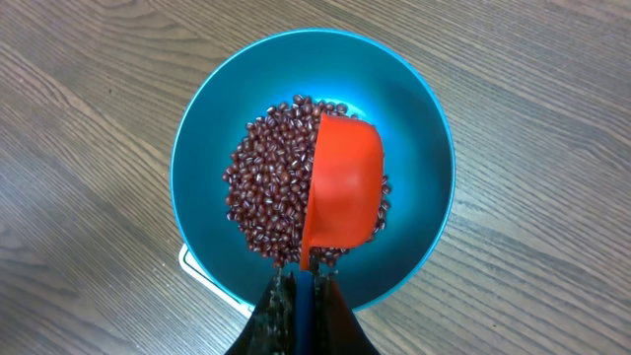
In terms of distance to the camera, between the surface at (82, 176) and the surface at (390, 75) the larger belongs to the surface at (82, 176).
The scene depth at the surface at (32, 108) is 353 millimetres.
The surface at (242, 281) appears at a camera distance of 196 millimetres.
The range from the camera to the surface at (434, 33) is 280 millimetres.
Looking through the camera, the surface at (597, 323) is about 235 millimetres away.
From the lens, the surface at (561, 321) is about 240 millimetres away.
The estimated distance from the surface at (32, 108) to the surface at (242, 281) is 341 millimetres.
